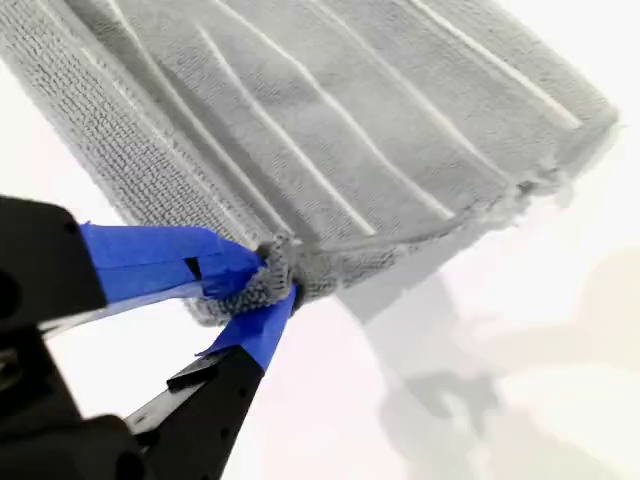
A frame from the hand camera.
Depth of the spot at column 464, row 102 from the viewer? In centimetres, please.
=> 18.9 cm
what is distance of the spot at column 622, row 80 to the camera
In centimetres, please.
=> 15.8 cm
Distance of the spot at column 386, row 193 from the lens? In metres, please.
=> 0.196 m
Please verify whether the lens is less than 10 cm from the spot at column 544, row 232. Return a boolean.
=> false
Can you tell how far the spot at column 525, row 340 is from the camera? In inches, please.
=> 7.6 in
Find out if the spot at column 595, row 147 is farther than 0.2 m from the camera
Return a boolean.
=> false
